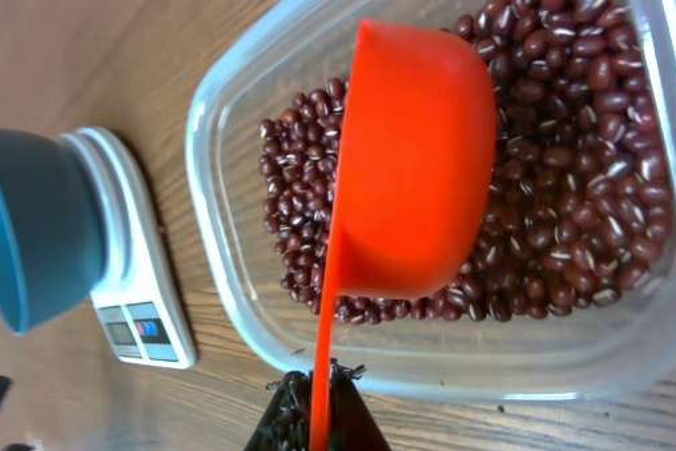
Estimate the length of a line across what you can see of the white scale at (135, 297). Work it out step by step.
True size ≈ 21.2 cm
Edges: (85, 128), (155, 365)
Size in the image = sqrt((155 - 85)^2 + (365 - 128)^2) = 247 px
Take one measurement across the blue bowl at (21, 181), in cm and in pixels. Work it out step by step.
True size ≈ 13.7 cm
Edges: (6, 130), (61, 311)
Size in the image = sqrt((61 - 6)^2 + (311 - 130)^2) = 189 px
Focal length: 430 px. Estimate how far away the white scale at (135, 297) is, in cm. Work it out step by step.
Depth = focal length * true size / size in the image = 430 * 21.2 / 247 = 36.9 cm
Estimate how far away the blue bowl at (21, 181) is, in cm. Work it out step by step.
Depth = focal length * true size / size in the image = 430 * 13.7 / 189 = 31.2 cm
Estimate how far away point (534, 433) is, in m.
0.175
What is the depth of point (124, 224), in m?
0.336
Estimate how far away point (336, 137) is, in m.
0.162
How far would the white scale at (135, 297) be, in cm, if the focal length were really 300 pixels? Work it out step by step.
Depth = focal length * true size / size in the image = 300 * 21.2 / 247 = 25.7 cm
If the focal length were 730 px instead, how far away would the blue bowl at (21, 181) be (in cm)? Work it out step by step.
Depth = focal length * true size / size in the image = 730 * 13.7 / 189 = 52.9 cm
